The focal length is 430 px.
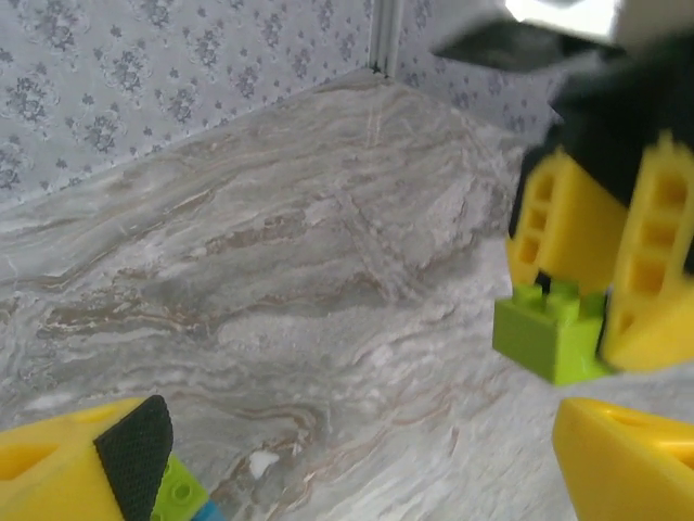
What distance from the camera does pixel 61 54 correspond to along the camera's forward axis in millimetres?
466

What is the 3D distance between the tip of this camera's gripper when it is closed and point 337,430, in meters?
0.261

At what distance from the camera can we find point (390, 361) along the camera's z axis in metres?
0.379

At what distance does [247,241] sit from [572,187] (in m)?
0.376

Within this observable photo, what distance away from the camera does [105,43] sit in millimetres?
492

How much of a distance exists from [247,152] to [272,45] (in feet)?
0.670

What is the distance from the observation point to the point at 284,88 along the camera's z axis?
2.387 ft

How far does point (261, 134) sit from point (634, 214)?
57.8 centimetres

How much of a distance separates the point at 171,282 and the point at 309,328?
0.493ft

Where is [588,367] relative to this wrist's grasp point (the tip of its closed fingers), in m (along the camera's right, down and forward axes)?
(0.070, -0.003, 0.035)

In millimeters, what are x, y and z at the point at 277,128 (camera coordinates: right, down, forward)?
(-113, -200, 640)

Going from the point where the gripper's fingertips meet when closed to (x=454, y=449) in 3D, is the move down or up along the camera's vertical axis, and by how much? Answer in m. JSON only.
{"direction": "down", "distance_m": 0.112}

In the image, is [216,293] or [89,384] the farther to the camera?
[216,293]

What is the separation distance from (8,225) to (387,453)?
0.473 metres

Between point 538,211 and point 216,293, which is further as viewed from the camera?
point 216,293

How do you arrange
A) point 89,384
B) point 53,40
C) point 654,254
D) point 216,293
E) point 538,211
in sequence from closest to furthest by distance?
point 654,254 < point 538,211 < point 89,384 < point 216,293 < point 53,40

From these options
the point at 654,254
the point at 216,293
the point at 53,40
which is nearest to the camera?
the point at 654,254

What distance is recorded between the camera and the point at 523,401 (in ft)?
1.182

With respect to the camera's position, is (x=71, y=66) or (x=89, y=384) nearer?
(x=89, y=384)

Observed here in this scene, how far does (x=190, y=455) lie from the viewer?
315mm

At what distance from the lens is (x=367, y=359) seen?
0.379 meters

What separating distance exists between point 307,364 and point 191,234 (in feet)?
0.690

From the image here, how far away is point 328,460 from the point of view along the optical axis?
0.319 metres

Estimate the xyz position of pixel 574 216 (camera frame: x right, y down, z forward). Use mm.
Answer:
(81, -16, 154)

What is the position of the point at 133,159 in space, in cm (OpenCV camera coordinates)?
(-29.1, -13.6, 56.3)

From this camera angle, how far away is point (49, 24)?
1.463 ft

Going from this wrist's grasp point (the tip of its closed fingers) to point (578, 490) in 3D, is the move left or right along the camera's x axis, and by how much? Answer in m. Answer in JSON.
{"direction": "right", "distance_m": 0.043}
